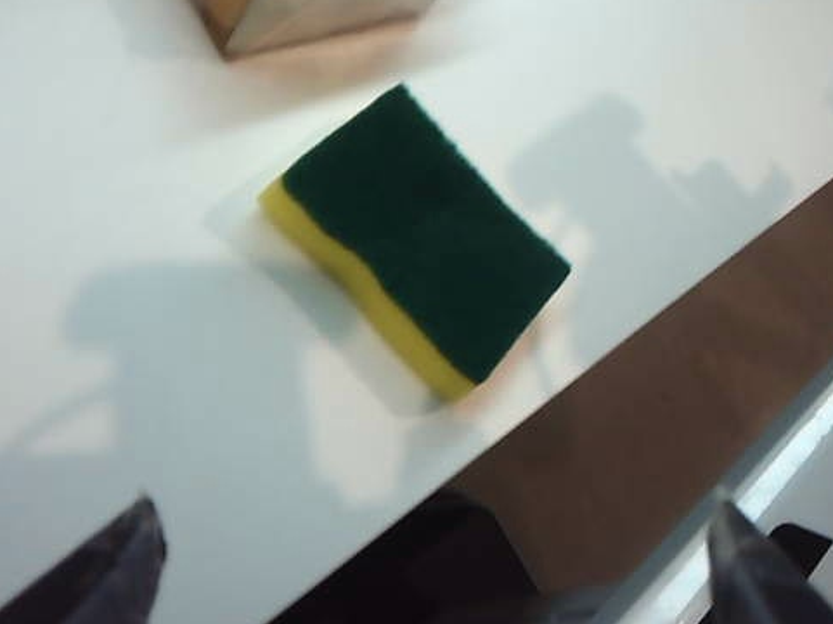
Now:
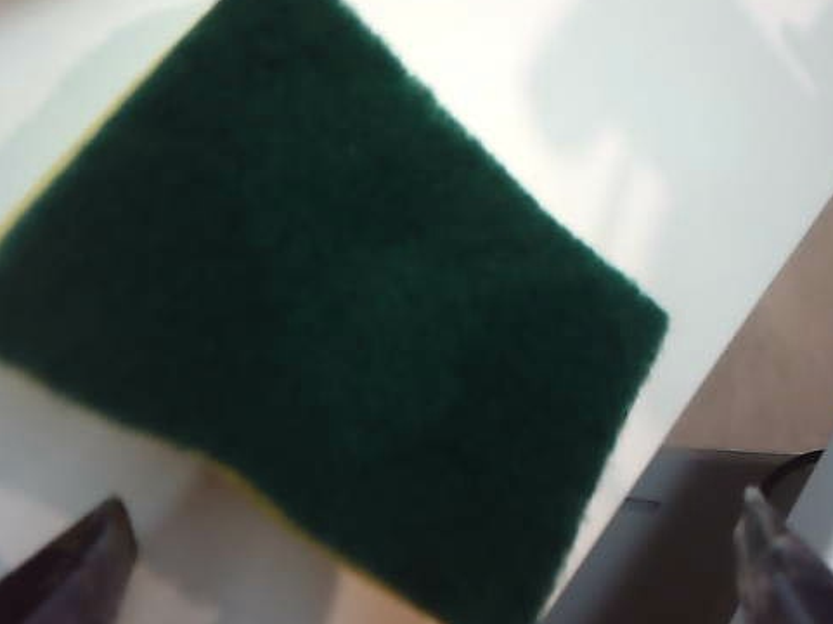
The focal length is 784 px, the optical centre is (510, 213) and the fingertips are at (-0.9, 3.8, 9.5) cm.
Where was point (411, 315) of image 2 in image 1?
[442, 235]
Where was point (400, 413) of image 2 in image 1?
[433, 267]
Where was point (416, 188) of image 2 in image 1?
[448, 184]
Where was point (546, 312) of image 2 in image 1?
[505, 245]
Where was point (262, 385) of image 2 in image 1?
[379, 235]
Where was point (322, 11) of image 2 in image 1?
[413, 108]
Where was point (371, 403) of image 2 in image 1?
[421, 259]
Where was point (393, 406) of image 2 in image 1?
[430, 264]
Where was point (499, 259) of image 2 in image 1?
[484, 222]
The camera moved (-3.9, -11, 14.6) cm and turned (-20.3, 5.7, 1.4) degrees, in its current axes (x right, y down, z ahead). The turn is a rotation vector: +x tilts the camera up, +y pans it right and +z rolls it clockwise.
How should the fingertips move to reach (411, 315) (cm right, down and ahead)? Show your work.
In image 1: (442, 235)
Lens distortion: small
With the camera's turn undone = (442, 235) rotated by (20.3, -5.7, -1.4) degrees = (353, -51)
Disparity in y = -51 − 315 = -366 px
Pixels from centre = -51 − 213 = -264 px
Depth = (focal length × move down − pixels from centre × move ahead) ÷ disparity = (784 × (-11) − (-264) × 14.6) ÷ (-366) = (-8624 − (-3854.4)) ÷ (-366) = -4769.6 ÷ (-366) = 13.0 cm
Right of the camera = (x − centre x) × depth ÷ focal length = (411 − 510) × 13.0 ÷ 784 = -1.6 cm
Down from the camera = (y − centre y) × depth ÷ focal length = (315 − 213) × 13.0 ÷ 784 = 1.7 cm
From the fingertips = (right, down, depth) − fingertips = (-1.6, 1.7, 13.0) − (-0.9, 3.8, 9.5) = (-0.7, -2.1, 3.5) cm
Between the fingers? no
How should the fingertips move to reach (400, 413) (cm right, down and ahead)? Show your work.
In image 1: (433, 267)
Lens distortion: small
With the camera's turn undone = (433, 267) rotated by (20.3, -5.7, -1.4) degrees = (346, -16)
Disparity in y = -16 − 413 = -429 px
Pixels from centre = -16 − 213 = -229 px
Depth = (focal length × move down − pixels from centre × move ahead) ÷ disparity = (784 × (-11) − (-229) × 14.6) ÷ (-429) = (-8624 − (-3343.4)) ÷ (-429) = -5280.6 ÷ (-429) = 12.3 cm
Right of the camera = (x − centre x) × depth ÷ focal length = (400 − 510) × 12.3 ÷ 784 = -1.7 cm
Down from the camera = (y − centre y) × depth ÷ focal length = (413 − 213) × 12.3 ÷ 784 = 3.1 cm
From the fingertips = (right, down, depth) − fingertips = (-1.7, 3.1, 12.3) − (-0.9, 3.8, 9.5) = (-0.8, -0.7, 2.8) cm
Between the fingers? no
